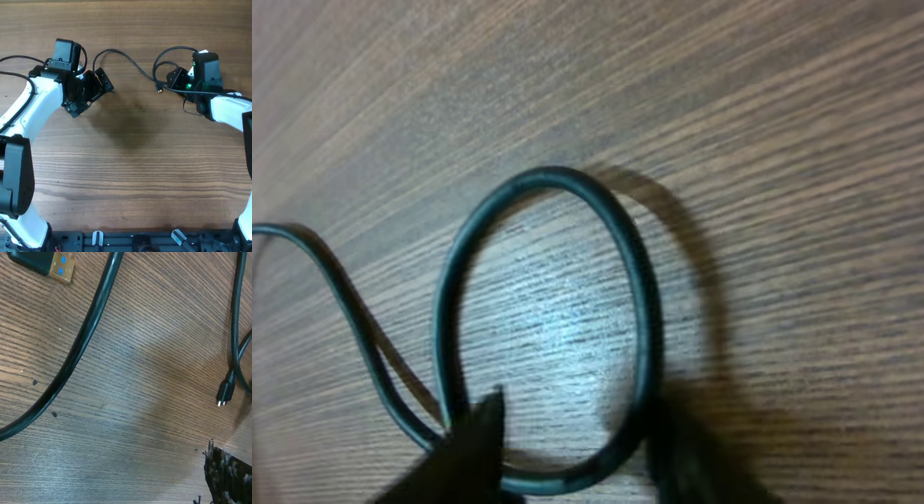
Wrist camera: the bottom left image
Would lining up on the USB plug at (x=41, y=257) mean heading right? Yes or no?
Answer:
No.
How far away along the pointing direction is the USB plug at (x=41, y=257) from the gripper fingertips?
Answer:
2.1 inches.
